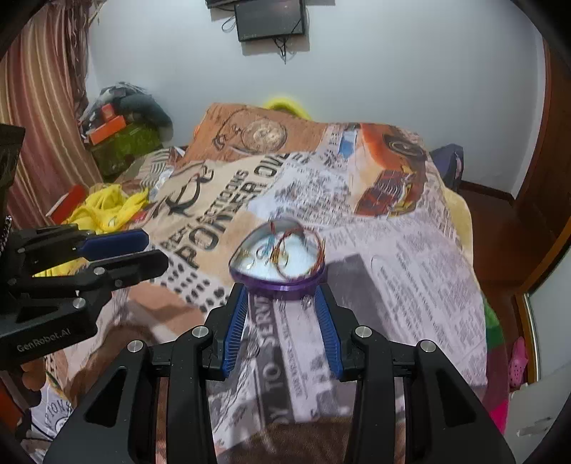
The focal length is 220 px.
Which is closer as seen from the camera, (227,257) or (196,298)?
(196,298)

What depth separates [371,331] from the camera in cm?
7.6

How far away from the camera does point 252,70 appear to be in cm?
109.9

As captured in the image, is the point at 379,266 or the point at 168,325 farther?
the point at 379,266

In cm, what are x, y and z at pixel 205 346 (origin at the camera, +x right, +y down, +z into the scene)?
(-2.7, 4.2, 7.2)

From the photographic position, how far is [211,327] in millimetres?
82

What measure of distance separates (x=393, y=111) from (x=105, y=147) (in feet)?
6.479

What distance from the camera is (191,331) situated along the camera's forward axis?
0.077 metres

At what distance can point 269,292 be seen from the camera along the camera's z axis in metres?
0.224

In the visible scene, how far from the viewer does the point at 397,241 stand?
261 mm

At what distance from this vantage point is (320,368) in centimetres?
16.3

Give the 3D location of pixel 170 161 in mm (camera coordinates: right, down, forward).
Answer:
(-513, -356, 923)

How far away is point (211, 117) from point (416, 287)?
0.731 meters

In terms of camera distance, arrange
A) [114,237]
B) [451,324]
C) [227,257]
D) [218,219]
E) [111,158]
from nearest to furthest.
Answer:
[114,237] < [451,324] < [227,257] < [218,219] < [111,158]

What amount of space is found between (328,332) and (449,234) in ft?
1.092

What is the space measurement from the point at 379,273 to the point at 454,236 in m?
0.196

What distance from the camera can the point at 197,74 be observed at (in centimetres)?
114.6

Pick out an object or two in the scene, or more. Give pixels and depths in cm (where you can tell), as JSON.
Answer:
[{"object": "purple heart-shaped box", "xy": [281, 283], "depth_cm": 21.0}, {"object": "red-and-gold braided bracelet", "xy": [306, 251]}, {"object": "dark screen", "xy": [271, 18]}]
